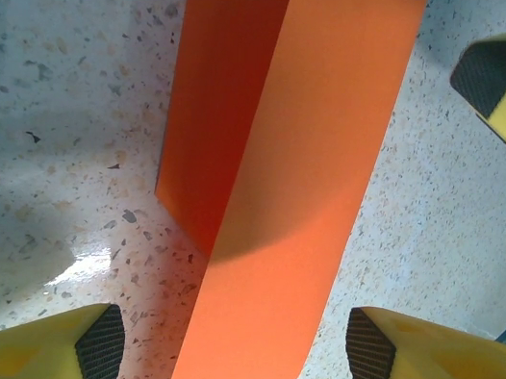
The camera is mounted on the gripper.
claw alignment to the orange sheet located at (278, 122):
Right: 0.01 m / up: 0.04 m.
axial distance tip to the orange sheet:
0.02 m.
